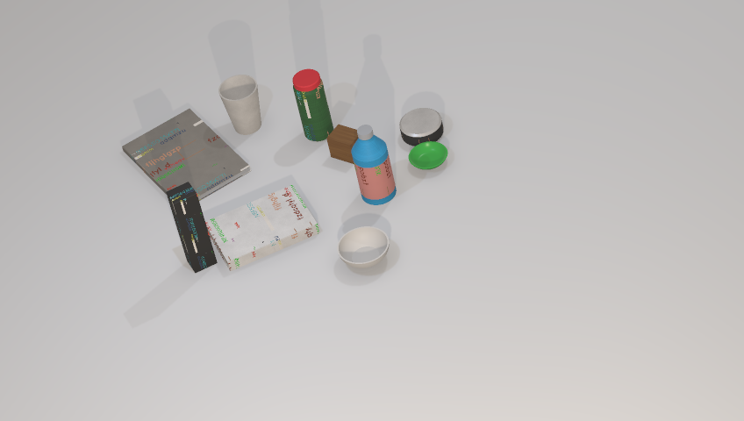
The bowl @ 363,246 is at a depth of sixteen feet.
The vector from the block @ 342,143 to the surface at 128,304 has a length of two feet.
Taking depth into account, the cup @ 241,103 and the book @ 261,227 are one foot apart.
The surface at 543,76 has a depth from the camera of seventeen feet.
The surface at 378,181 has a depth from the camera of sixteen feet.
